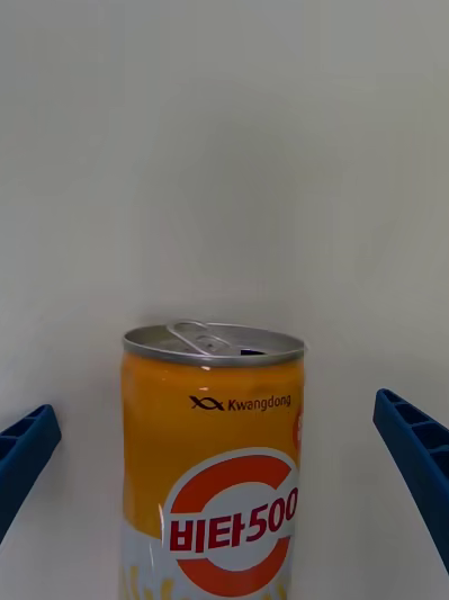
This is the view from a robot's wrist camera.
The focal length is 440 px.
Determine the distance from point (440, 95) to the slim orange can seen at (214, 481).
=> Somewhere around 16.9 centimeters.
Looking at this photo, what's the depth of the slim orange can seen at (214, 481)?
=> 10.3 centimeters.
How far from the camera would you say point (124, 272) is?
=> It's about 14.3 centimeters away.
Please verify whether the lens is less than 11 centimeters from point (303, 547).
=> No.
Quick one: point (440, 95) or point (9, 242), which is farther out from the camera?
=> Point (440, 95) lies farther out.
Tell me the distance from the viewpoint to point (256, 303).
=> About 15.9 centimeters from the camera.
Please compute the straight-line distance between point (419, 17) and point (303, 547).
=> It comes to 21.2 centimeters.
